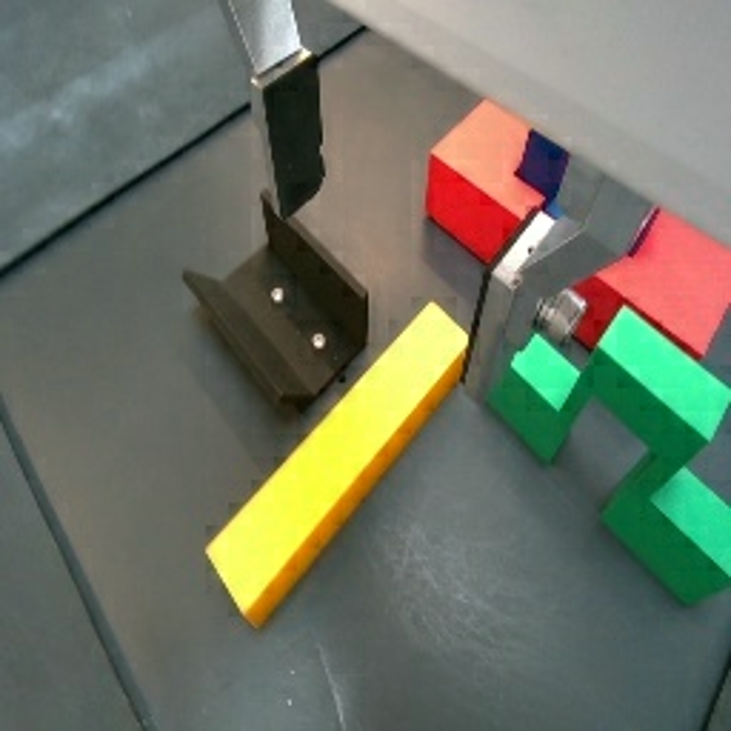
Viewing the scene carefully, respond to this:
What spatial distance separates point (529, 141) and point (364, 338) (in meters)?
0.172

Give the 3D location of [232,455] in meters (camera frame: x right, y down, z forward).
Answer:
(-0.089, 0.049, 0.319)

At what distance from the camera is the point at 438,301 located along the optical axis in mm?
379

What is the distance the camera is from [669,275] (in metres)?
0.317

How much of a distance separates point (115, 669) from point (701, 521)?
0.346 metres

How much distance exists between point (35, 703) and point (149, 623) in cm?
6.1

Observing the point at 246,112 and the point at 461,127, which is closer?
the point at 461,127

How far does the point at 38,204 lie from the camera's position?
0.403 meters

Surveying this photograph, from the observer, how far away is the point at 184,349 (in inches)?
14.11

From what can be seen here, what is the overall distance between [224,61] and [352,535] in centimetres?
40.5

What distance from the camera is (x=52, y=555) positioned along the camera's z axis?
0.278 meters

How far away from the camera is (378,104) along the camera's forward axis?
501mm

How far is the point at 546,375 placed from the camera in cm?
29.4

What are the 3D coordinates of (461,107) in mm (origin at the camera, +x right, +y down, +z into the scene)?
(117, -218, 499)

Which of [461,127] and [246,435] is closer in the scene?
[246,435]

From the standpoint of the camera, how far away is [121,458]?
0.318m

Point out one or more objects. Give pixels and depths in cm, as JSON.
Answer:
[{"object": "dark L-shaped fixture", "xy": [281, 315], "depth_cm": 36.4}]

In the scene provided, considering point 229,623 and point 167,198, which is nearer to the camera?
point 229,623
